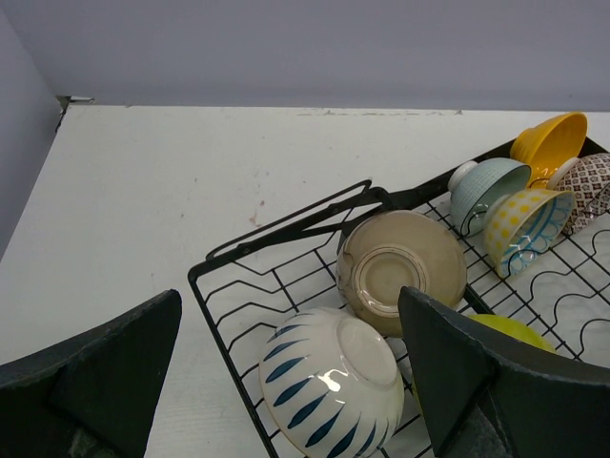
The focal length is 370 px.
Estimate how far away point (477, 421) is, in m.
0.083
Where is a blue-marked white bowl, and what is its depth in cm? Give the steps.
Position in the image: (331, 382)
Edges: (269, 408), (395, 362)
Apparent size = sqrt((395 - 269)^2 + (408 - 362)^2) = 134 px
Actual size: about 9.1 cm
Distance = focal length * actual size / apparent size = 370 * 9.1 / 134 = 25.1 cm
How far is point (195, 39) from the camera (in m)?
0.547
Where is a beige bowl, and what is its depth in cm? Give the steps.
Position in the image: (398, 248)
Edges: (345, 298), (456, 240)
Apparent size = sqrt((456 - 345)^2 + (298 - 240)^2) = 125 px
Actual size: about 10.6 cm
Distance = focal length * actual size / apparent size = 370 * 10.6 / 125 = 31.4 cm
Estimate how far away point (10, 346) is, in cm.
37.8
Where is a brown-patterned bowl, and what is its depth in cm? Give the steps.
Position in the image: (585, 176)
Edges: (574, 159), (595, 217)
Apparent size = sqrt((595 - 574)^2 + (217 - 159)^2) = 62 px
Actual size: about 7.9 cm
Distance = focal length * actual size / apparent size = 370 * 7.9 / 62 = 47.1 cm
